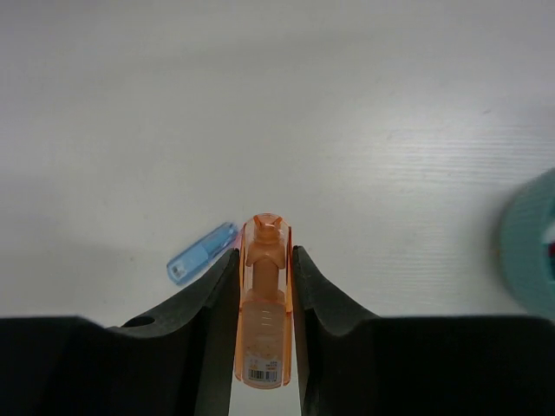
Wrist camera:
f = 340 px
**please estimate depth for pixel (x=71, y=61)
[A] 212.9 cm [B] 42.5 cm [C] 124.5 cm [D] 72.8 cm**
[B] 42.5 cm

**Give the depth of pixel (x=187, y=29) relative to the camera.
[A] 283.9 cm [B] 75.6 cm [C] 39.0 cm [D] 146.6 cm**
[C] 39.0 cm

**Compute the depth of pixel (x=444, y=63) in camera coordinates.
[A] 17.5 cm [B] 32.0 cm [C] 9.5 cm [D] 58.7 cm**
[B] 32.0 cm

**Of pixel (x=425, y=58) and pixel (x=94, y=30), which sits deeper in the scene?
[A] pixel (x=425, y=58) [B] pixel (x=94, y=30)**
[B] pixel (x=94, y=30)

**Please give distance of pixel (x=187, y=29) from pixel (x=71, y=61).
[A] 16.1 cm [B] 23.2 cm**
[A] 16.1 cm

**So how far away from us is pixel (x=247, y=93) in this picture?
[A] 36.4 cm [B] 17.6 cm [C] 8.5 cm**
[A] 36.4 cm

